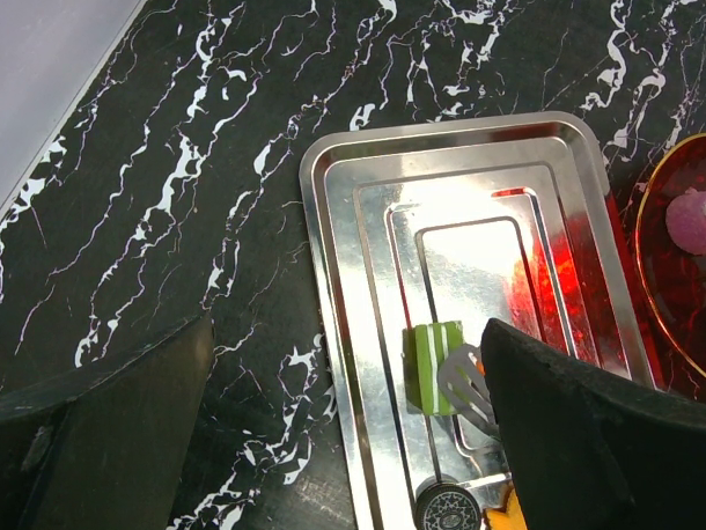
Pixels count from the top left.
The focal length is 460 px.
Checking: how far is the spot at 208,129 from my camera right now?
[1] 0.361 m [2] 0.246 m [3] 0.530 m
1
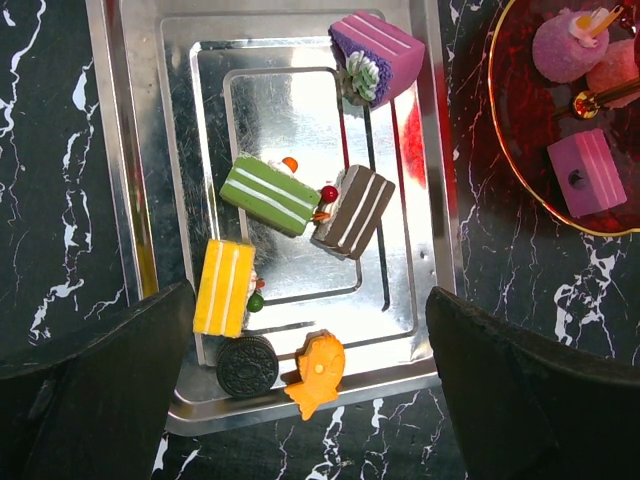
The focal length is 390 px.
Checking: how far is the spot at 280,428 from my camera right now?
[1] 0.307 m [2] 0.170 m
1
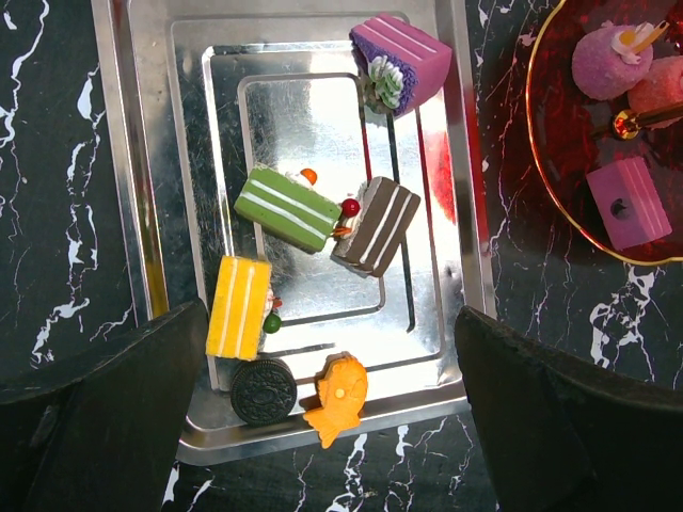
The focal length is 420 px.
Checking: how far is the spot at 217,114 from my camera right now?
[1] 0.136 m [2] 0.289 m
2
